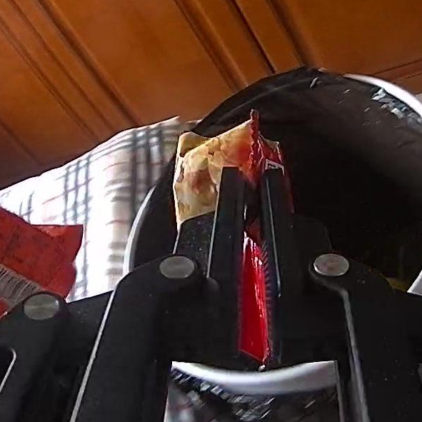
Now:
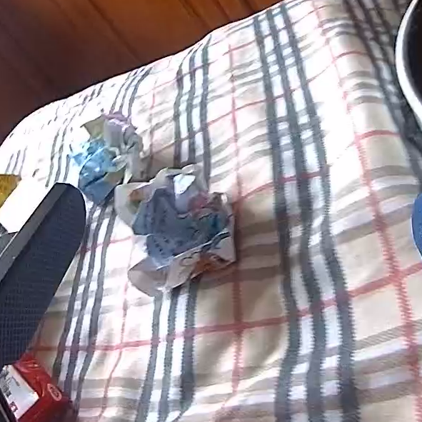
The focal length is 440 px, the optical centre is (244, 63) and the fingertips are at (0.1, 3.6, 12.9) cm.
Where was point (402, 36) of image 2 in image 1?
[142, 212]
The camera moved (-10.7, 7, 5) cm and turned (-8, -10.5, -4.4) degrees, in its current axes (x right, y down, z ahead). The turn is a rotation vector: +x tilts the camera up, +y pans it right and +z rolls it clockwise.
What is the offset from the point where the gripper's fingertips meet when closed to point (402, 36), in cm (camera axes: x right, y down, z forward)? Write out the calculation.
Match in image 1: (142, 212)
Lens distortion: too large to triangulate
Depth by eye ≈ 22.3 cm
Right of the camera ≈ 8.4 cm
Down from the camera ≈ -1.5 cm
Offset = (right, down, depth) - fingertips = (8.4, -1.5, 22.3) - (0.1, 3.6, 12.9) = (8.3, -5.1, 9.4) cm
Between the fingers? no
